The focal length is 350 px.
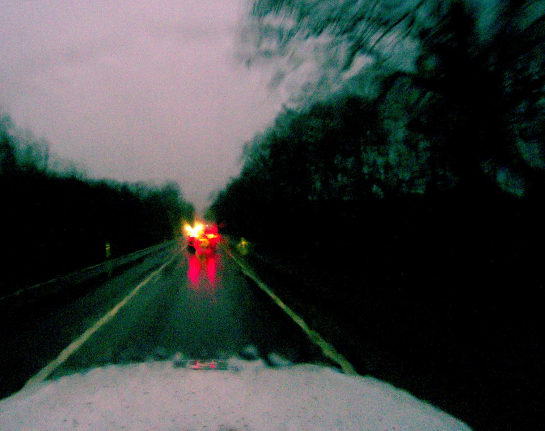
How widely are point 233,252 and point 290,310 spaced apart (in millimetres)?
14602

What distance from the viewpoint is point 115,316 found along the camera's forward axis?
6045 mm

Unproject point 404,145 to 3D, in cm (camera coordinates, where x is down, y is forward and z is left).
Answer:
(-305, 1761, -576)

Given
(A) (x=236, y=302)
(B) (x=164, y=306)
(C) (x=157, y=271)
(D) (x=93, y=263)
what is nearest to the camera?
(B) (x=164, y=306)

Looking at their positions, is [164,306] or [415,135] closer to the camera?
[164,306]

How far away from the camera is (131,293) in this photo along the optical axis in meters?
7.93

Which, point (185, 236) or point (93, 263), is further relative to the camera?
point (185, 236)

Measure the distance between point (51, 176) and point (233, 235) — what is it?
1708 centimetres

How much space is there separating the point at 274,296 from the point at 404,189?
12689 mm

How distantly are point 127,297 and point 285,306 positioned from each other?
3.49 metres

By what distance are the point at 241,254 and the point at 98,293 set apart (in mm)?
13391

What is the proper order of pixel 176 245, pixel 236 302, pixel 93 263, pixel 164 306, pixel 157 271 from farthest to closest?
pixel 176 245 → pixel 93 263 → pixel 157 271 → pixel 236 302 → pixel 164 306

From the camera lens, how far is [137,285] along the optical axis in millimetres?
8716

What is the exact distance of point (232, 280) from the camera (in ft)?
32.5

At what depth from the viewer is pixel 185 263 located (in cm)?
2201

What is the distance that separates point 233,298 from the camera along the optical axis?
7.51 meters

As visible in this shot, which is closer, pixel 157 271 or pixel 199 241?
pixel 157 271

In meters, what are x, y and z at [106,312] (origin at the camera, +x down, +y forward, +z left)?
(1.76, 5.88, 3.02)

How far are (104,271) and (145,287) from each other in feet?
38.6

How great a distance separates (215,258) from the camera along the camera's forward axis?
73.8ft

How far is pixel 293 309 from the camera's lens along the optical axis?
6.89 m

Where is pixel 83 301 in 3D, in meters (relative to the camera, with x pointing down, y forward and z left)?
(1.93, 7.21, 4.27)

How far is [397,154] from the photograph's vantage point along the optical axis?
1928 centimetres
